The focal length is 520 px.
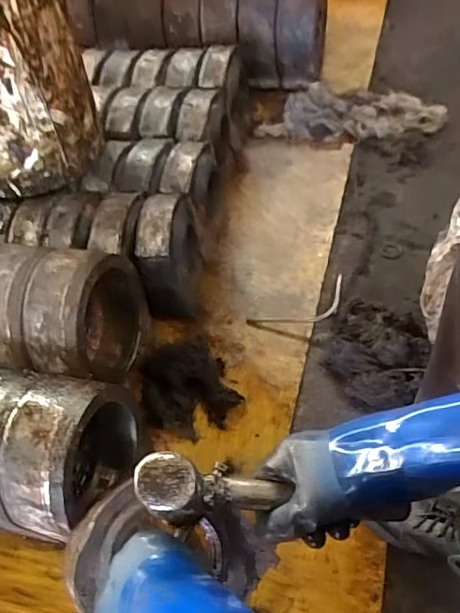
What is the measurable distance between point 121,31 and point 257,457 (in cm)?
130.4

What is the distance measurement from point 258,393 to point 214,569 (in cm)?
38.2

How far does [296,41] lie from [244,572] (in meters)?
1.33

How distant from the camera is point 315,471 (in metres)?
0.38

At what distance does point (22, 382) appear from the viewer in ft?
2.35

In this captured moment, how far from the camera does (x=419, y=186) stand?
4.232 ft

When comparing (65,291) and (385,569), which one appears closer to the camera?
(385,569)

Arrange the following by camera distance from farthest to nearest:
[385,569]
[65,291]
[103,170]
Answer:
[103,170]
[65,291]
[385,569]

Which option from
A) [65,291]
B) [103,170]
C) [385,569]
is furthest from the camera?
[103,170]

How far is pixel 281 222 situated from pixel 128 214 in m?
0.37

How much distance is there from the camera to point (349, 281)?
1.10 m

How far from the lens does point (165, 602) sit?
314 mm

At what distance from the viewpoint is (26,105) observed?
988mm

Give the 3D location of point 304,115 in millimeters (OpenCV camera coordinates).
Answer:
(193, -423, 1509)

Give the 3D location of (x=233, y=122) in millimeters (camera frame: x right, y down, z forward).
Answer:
(14, -376, 1397)

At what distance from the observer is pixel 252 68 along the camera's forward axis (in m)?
1.61

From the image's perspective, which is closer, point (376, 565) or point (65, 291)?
point (376, 565)

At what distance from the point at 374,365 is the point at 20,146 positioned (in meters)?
0.70

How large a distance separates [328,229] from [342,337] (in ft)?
1.09

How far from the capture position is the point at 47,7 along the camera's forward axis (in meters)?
0.98

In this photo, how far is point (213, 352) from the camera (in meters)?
1.01

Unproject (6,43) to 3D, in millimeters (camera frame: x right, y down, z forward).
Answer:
(-322, -344, 932)
